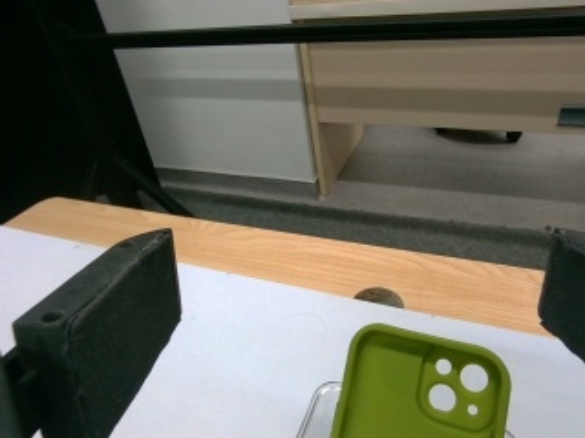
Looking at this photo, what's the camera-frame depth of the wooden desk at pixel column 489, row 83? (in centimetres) 112.8 cm.
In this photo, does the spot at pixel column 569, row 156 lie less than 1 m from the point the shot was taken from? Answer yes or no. No
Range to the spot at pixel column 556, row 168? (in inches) 61.7 in or so.
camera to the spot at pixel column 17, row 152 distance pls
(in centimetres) 134.2 cm or so.
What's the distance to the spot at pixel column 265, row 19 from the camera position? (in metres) Its depth is about 1.250 m.
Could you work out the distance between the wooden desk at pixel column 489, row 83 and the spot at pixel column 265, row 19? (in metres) 0.711 m
